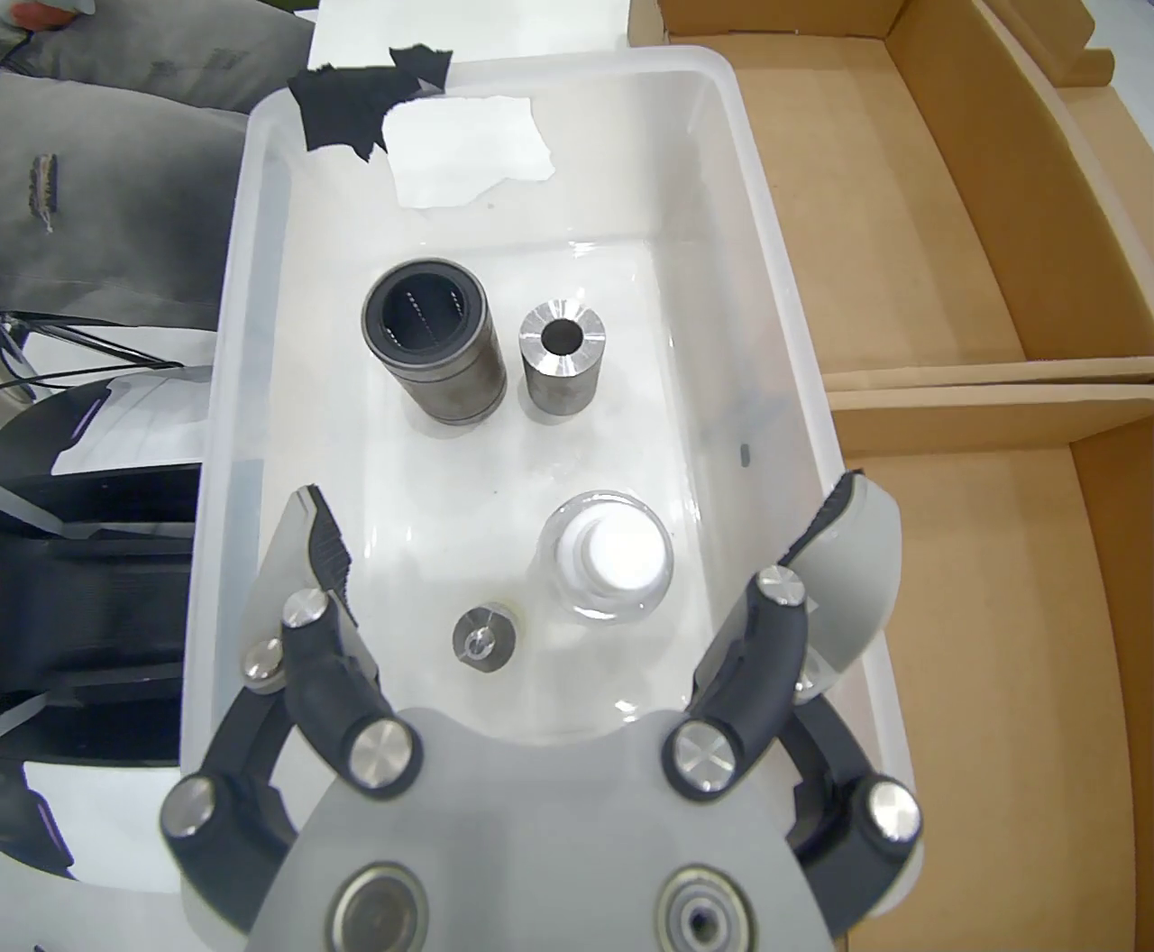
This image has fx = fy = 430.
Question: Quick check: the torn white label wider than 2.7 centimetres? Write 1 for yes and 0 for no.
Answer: 1

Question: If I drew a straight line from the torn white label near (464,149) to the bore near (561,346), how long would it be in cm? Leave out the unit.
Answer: 10.3

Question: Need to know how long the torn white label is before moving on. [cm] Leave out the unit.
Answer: 7.2

